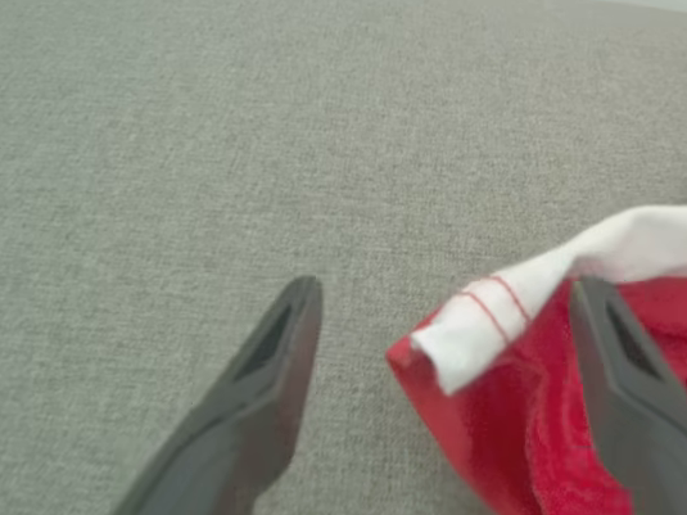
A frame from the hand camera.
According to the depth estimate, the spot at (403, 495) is 5.5 in from the camera.
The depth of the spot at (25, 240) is 7.5 in.
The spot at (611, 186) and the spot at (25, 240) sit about 7.2 in from each other.
